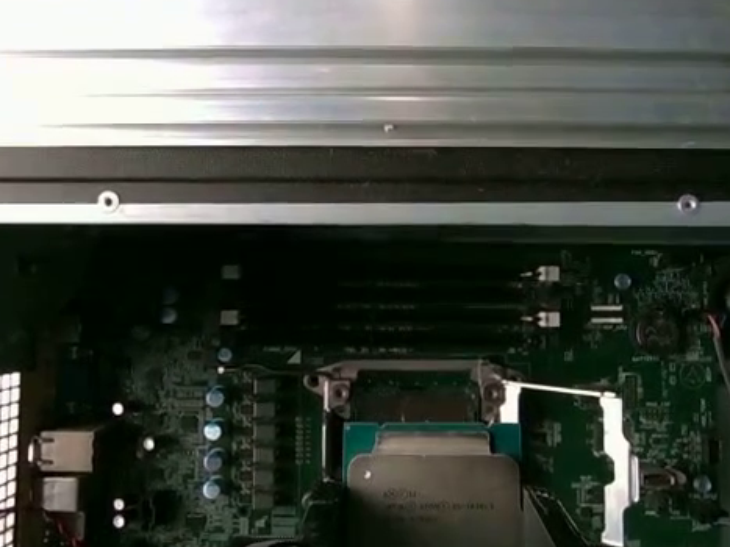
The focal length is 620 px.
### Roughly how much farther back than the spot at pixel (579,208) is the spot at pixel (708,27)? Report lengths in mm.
172

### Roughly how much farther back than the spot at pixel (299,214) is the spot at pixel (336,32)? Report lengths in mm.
176

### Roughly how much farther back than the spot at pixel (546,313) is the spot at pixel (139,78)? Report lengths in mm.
51

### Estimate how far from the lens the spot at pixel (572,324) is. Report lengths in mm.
290

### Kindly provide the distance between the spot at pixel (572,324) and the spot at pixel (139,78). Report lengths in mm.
253

